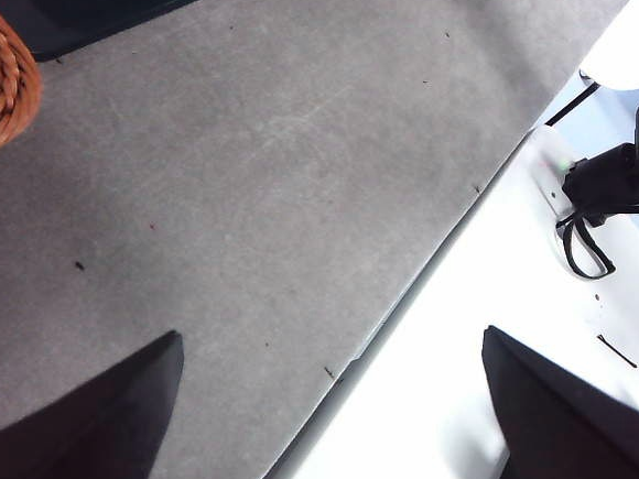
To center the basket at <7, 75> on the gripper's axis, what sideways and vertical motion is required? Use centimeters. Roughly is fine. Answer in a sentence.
To line the gripper up with the basket at <7, 75> in its own frame, it should move 14 centimeters left and 5 centimeters up.
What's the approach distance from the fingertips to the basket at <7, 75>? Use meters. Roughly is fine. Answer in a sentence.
Along where the gripper points, the separation between its tips and the basket at <7, 75> is 0.12 meters.
